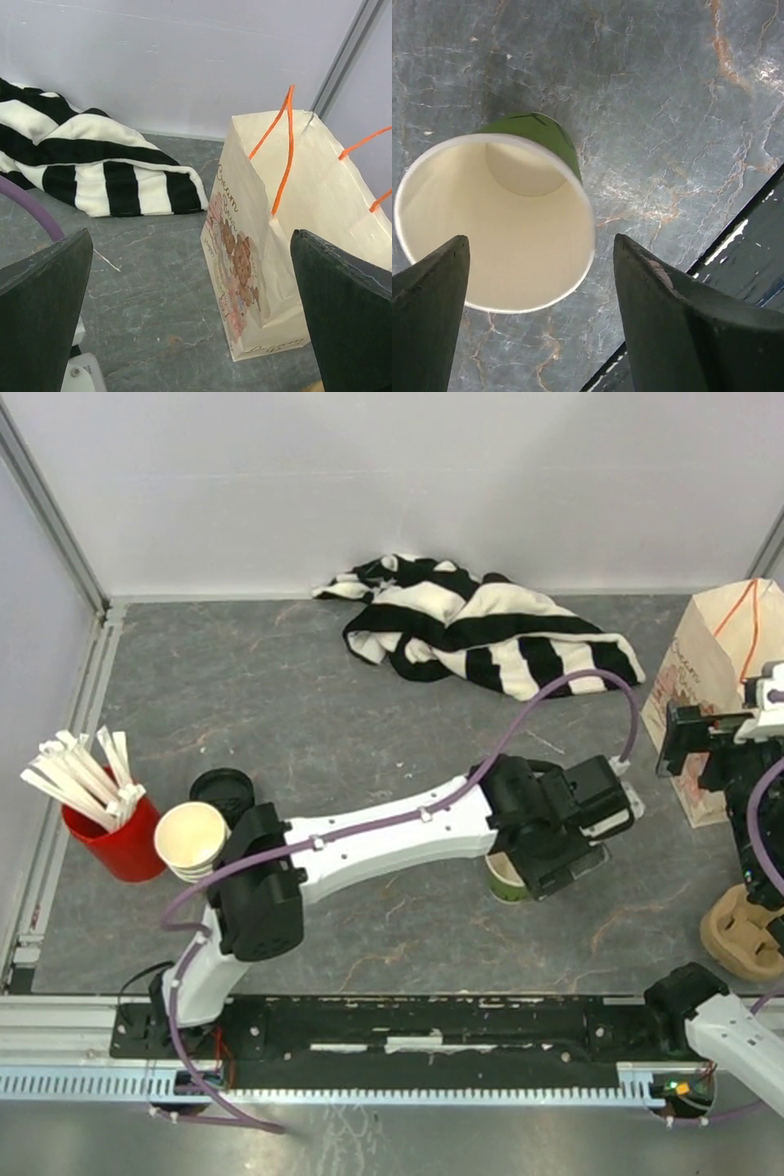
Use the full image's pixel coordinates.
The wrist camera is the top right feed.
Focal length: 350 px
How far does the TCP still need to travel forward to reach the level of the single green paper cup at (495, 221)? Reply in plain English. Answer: 4.9 centimeters more.
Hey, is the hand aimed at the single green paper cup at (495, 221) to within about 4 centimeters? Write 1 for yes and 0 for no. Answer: 0
